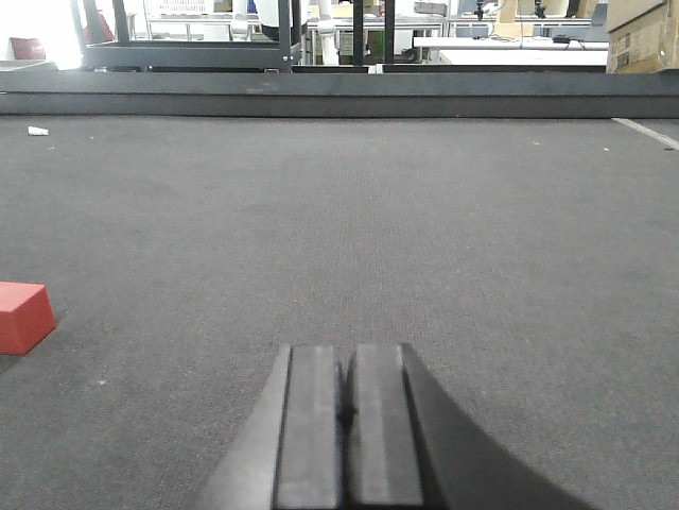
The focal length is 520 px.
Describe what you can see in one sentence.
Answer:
My closed gripper fingers point out over a mostly empty dark grey surface, with a red block at the left edge and a cluttered room with tables and a cardboard box beyond the far edge.
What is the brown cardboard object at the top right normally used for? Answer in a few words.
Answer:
Storing or shipping things
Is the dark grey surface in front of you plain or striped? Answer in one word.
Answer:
Plain
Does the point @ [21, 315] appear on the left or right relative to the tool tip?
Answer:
My answer: left.
